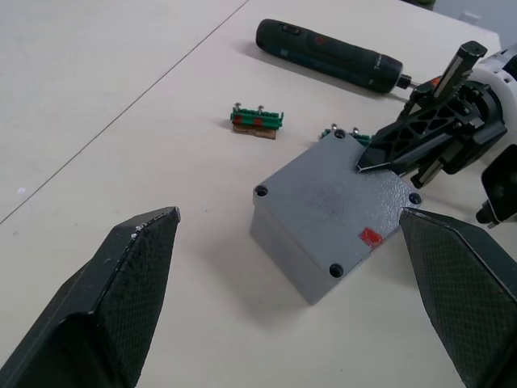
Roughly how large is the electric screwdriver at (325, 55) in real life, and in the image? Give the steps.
Physical size ≈ 17.2 cm
Opposite edges: (256, 32), (398, 79)
Apparent size = √((398 − 256)² + (79 − 32)²) = 150 px
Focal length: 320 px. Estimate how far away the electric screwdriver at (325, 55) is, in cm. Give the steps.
Depth = focal length × physical size / apparent size = 320 × 17.2 / 150 = 36.7 cm
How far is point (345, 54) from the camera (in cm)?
35.8
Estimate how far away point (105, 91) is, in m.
0.310
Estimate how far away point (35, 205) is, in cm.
22.5
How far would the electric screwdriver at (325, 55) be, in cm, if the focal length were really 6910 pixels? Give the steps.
Depth = focal length × physical size / apparent size = 6910 × 17.2 / 150 = 792.3 cm
